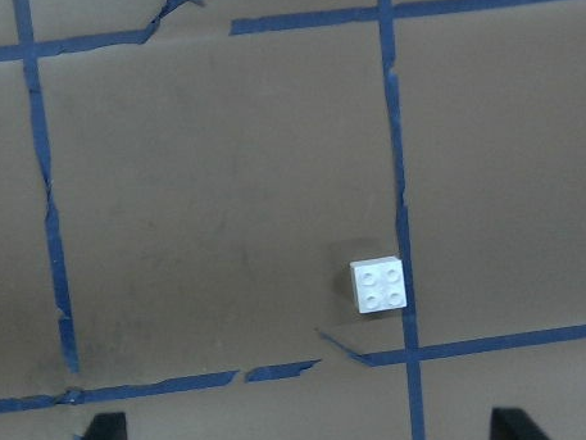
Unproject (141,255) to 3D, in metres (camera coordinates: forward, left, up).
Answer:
(0.404, 0.104, -0.025)

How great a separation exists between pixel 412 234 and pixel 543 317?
0.114m

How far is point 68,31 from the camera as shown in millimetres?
384

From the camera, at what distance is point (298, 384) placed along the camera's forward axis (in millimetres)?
423

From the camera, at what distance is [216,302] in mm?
412

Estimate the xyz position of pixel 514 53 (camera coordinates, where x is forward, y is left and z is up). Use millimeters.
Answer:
(411, -152, 115)

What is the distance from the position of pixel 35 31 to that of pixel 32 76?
0.029 meters

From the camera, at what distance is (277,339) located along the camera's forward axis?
41.8 cm

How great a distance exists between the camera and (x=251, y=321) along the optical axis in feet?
1.363

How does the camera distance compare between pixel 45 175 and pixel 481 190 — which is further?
pixel 481 190

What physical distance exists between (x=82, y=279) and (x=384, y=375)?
222 millimetres

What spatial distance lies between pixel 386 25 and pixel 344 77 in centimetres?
4.5

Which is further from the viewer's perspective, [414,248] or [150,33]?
[414,248]

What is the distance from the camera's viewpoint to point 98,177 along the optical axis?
0.396m

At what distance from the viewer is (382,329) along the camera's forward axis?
0.424 metres

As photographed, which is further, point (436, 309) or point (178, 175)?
point (436, 309)

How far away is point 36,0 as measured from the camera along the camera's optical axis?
38.0 cm

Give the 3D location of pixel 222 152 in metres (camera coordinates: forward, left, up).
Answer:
(0.401, 0.048, 0.046)

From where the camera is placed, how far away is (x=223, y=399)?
0.419 metres

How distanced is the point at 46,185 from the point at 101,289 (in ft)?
0.262

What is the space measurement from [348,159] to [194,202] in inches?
4.31
